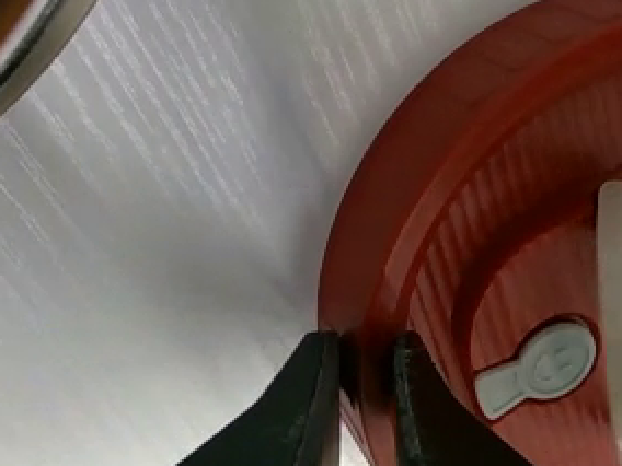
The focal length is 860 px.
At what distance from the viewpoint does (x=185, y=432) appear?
0.156 meters

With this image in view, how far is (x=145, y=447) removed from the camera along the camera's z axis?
155 mm

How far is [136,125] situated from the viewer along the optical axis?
13.0 cm

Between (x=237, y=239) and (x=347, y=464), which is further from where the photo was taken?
(x=347, y=464)

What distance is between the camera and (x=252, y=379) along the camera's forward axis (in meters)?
0.156

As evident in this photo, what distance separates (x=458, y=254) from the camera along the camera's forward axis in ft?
0.473

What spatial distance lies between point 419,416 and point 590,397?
0.248ft

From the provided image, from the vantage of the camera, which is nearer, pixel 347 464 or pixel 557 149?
pixel 557 149

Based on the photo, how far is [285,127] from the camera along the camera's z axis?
138mm

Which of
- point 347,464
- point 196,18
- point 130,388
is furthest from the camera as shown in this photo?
point 347,464

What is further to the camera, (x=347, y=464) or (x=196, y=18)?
(x=347, y=464)

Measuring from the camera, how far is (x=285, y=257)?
5.80 inches

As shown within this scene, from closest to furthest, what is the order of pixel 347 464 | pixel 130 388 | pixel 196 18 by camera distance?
1. pixel 196 18
2. pixel 130 388
3. pixel 347 464

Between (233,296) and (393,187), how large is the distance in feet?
0.112

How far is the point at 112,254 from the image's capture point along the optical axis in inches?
5.42

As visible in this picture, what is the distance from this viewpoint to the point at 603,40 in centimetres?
12.7

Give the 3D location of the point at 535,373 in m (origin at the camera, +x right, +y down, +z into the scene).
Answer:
(0.042, 0.026, 0.157)

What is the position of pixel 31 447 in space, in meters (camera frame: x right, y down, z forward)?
(-0.047, 0.037, 0.148)

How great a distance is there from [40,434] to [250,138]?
62 mm

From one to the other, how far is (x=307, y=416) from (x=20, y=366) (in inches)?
2.37

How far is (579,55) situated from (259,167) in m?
0.053

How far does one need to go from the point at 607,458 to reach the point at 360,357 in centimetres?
7.1

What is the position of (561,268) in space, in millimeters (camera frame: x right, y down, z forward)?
(45, 6, 150)
